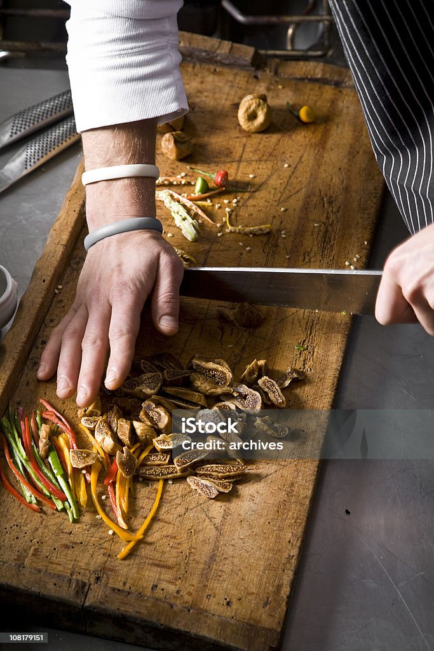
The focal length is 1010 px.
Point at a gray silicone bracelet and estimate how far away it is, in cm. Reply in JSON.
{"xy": [122, 229], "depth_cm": 104.4}
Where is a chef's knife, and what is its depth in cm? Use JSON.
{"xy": [286, 287], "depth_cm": 104.5}
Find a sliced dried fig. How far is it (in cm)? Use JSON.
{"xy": [160, 472], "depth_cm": 93.7}
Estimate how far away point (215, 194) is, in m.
1.178
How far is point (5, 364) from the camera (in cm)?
99.7
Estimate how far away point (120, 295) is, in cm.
100.2
